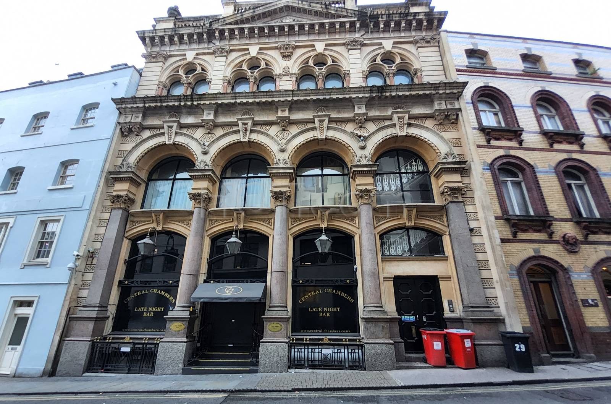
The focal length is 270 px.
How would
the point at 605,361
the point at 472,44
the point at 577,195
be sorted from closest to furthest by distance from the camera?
the point at 605,361 → the point at 577,195 → the point at 472,44

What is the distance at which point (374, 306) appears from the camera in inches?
400

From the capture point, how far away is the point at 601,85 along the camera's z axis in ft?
47.8

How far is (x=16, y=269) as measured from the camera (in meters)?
11.6

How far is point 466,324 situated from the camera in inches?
395

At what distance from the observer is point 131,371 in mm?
9969

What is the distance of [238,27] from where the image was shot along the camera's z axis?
16.2 m

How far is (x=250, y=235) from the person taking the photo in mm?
12406

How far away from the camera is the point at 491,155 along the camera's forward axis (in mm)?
12406

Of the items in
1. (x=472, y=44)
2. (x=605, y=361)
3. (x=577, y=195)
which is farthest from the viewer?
(x=472, y=44)

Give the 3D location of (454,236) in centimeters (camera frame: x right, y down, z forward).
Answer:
(627, 146, 1118)

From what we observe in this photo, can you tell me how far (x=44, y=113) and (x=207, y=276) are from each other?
46.6 ft

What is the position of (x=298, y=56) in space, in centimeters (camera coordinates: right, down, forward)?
(-40, -859, 1574)

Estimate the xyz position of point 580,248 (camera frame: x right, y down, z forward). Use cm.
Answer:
(1137, 193, 1101)

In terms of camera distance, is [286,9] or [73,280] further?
[286,9]

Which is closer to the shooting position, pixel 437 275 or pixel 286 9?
pixel 437 275

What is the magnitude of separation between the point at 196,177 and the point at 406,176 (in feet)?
33.6

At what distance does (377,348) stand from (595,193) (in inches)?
487

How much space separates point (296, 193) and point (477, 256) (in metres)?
8.28

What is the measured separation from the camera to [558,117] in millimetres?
13906

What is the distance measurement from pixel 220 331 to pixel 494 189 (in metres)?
13.4

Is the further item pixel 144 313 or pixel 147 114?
pixel 147 114

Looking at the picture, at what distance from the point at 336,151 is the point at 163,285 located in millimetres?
10203
